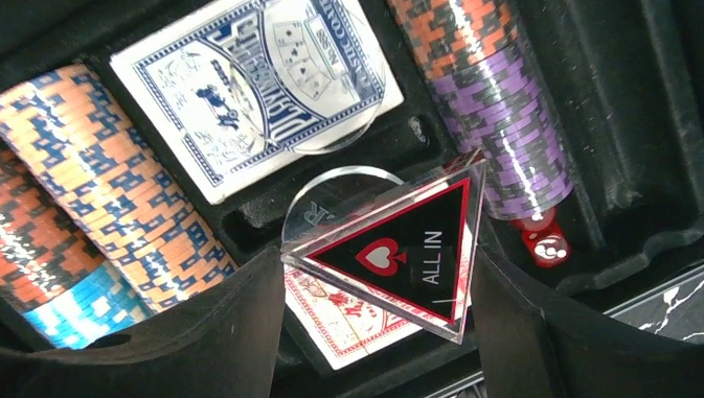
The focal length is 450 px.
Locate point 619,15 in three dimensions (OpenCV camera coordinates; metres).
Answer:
(0.108, -0.075, 0.174)

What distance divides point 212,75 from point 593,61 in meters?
0.16

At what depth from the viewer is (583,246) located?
0.21 metres

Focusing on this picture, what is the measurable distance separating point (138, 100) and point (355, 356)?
0.15 metres

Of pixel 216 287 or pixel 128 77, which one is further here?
pixel 128 77

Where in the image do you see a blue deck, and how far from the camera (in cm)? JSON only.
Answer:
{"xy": [255, 70], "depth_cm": 17.2}

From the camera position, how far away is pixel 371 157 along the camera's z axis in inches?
7.75

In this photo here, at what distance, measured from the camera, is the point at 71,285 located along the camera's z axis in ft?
0.63

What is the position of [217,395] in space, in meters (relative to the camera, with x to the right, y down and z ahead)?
(-0.023, 0.033, 0.078)

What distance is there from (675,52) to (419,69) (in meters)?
0.10

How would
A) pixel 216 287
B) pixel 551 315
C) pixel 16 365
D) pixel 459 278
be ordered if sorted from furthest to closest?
pixel 459 278 → pixel 216 287 → pixel 551 315 → pixel 16 365

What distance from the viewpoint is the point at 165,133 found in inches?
7.14

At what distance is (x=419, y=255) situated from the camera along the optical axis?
143 millimetres

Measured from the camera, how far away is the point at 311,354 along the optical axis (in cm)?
22.8

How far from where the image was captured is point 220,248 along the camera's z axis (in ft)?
0.67

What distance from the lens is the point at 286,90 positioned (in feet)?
0.57

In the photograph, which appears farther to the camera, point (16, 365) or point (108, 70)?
point (108, 70)

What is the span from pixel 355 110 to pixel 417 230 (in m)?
0.06
